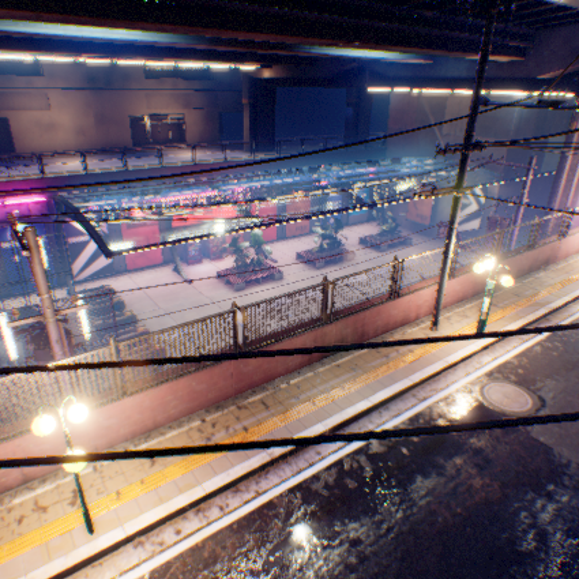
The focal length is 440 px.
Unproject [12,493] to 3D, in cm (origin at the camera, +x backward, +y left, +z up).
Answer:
(-744, 474, -351)

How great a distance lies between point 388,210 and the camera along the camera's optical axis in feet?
145

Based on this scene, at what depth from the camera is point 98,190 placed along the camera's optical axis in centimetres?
2817

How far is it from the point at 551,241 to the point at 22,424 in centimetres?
1816

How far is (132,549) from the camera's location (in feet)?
22.4

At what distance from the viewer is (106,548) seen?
263 inches

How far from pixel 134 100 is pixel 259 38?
37.8 meters

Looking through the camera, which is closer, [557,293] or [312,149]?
[557,293]

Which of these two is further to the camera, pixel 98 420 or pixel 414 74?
pixel 414 74

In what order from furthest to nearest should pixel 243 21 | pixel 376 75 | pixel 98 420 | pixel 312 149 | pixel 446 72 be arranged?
1. pixel 312 149
2. pixel 376 75
3. pixel 446 72
4. pixel 243 21
5. pixel 98 420

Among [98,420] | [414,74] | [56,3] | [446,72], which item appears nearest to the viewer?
[98,420]

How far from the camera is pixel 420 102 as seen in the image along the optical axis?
3832 cm

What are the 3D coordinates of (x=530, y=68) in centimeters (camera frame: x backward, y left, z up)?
(-2136, -1177, 1076)

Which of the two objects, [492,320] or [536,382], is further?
[492,320]

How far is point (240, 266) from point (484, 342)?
1992cm

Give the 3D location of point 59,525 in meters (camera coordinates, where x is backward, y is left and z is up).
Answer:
(-6.96, 3.69, -3.78)

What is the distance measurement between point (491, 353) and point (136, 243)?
2550cm

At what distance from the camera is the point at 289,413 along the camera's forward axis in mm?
9439

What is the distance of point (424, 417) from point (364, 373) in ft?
5.77

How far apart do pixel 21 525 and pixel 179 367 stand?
367cm

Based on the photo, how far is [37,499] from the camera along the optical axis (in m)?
7.38

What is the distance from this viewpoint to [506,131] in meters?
33.0

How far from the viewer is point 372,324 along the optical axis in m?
12.1
